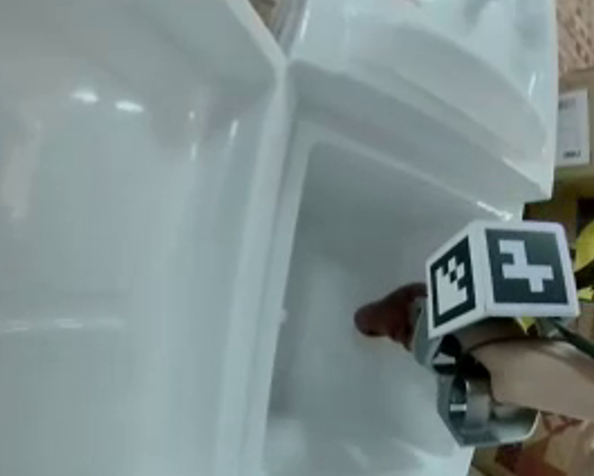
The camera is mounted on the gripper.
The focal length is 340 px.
(1) i need the depth for the surface at (238, 198)
(in millimeters)
Solution: 215 millimetres
(2) Of the surface at (462, 153) and the cloth near (382, 315), which one is farther from the camera?
Solution: The cloth near (382, 315)
(3) What's farther from the viewpoint: the surface at (359, 342) or the surface at (492, 405)?
Solution: The surface at (359, 342)
(4) Kindly provide the distance between the surface at (462, 153) and the surface at (303, 293). (in millimeters)
Solution: 248 millimetres
(5) Guess how far the surface at (90, 126) is from the lens. (in millimeters)
Solution: 157 millimetres
